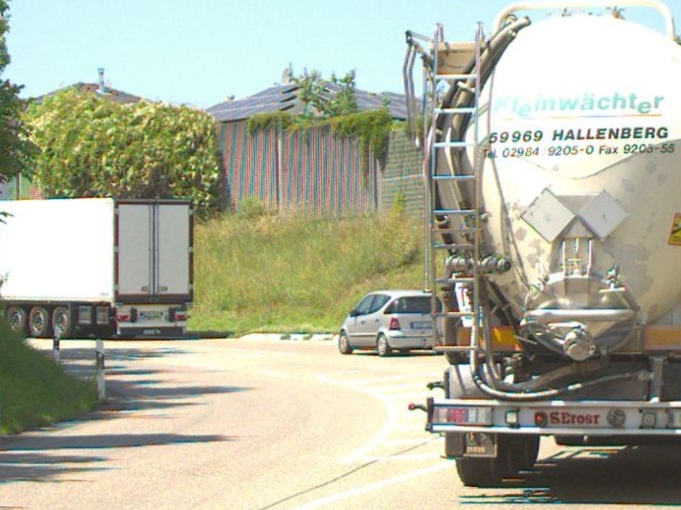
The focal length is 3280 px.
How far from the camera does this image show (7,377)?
1738 inches

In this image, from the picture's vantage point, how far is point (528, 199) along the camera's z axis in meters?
24.7

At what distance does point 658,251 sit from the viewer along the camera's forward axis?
24583 millimetres

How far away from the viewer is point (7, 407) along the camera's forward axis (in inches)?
1645

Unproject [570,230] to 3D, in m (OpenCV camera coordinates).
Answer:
(1.71, -0.18, 24.53)

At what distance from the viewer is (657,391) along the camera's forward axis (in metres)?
25.0

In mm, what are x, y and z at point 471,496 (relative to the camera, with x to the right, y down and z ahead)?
(1056, 1937, 26470)

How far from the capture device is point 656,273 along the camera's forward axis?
24.6 meters

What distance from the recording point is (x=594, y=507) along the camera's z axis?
81.6 ft

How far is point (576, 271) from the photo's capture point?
2462 centimetres

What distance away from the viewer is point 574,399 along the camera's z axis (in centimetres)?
2449
